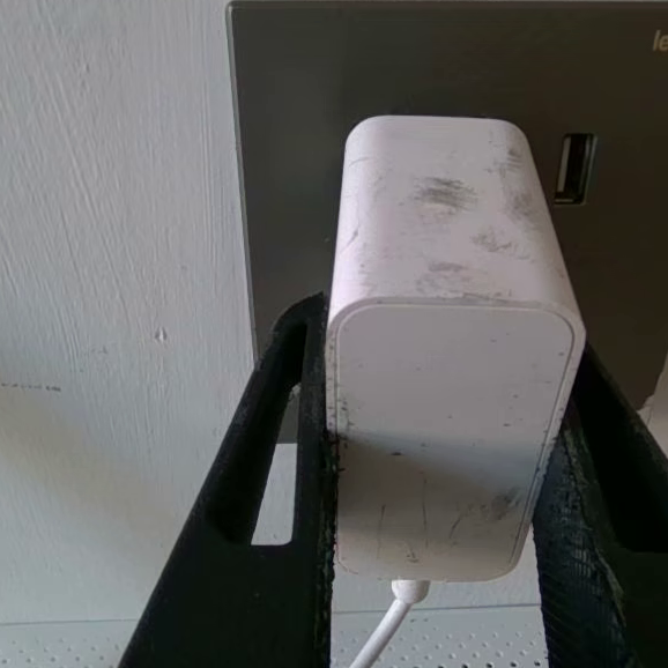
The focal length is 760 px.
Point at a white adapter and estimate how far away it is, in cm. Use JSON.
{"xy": [453, 390], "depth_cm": 9.6}
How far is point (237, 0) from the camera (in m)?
0.12
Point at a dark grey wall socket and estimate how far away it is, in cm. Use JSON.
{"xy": [659, 103], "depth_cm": 13.3}
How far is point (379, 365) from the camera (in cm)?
9.4
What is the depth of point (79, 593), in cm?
20.1
